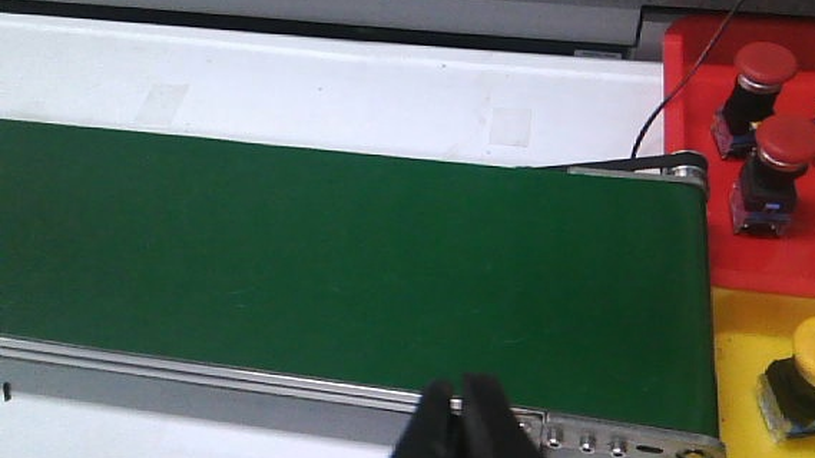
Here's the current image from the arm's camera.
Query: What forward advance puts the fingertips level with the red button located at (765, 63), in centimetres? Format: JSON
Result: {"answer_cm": 35.9}
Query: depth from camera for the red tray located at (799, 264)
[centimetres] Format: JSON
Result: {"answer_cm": 44.2}
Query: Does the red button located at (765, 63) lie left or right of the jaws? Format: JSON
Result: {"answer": "right"}
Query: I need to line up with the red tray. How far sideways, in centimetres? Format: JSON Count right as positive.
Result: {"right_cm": 21.0}
